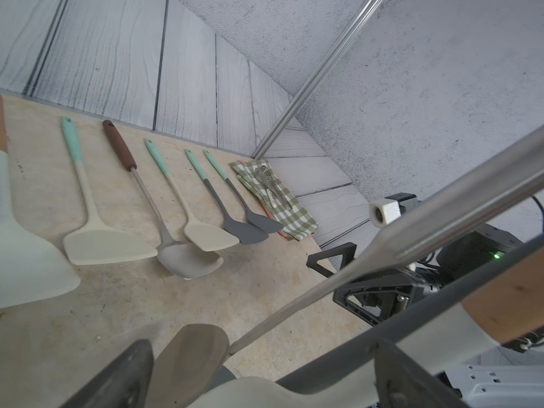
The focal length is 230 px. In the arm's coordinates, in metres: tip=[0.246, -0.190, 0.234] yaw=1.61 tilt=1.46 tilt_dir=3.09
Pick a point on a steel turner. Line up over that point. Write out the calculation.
Steel turner: pixel (486, 190)
Going straight down, the gripper lands: below the image
Gap right in the image: about 0.047 m
Gap up in the image: about 0.036 m
Image right, in the arm's axes = (cos(yaw), sin(yaw)) = (cos(1.61), sin(1.61)) = (-0.039, 0.999)
Image up, in the arm's axes = (-sin(yaw), cos(yaw)) = (-0.999, -0.039)
Move = gap right * image right + gap up * image up = 0.047 * (-0.039, 0.999) + 0.036 * (-0.999, -0.039) = (-0.038, 0.046) m
Goal = tip + move = (0.246, -0.190) + (-0.038, 0.046) = (0.208, -0.144) m
Length of the move = sqrt((-0.038)^2 + 0.046^2) = 0.060 m
Already lined up (within 0.02 m)? 0.060 >= 0.02, so no
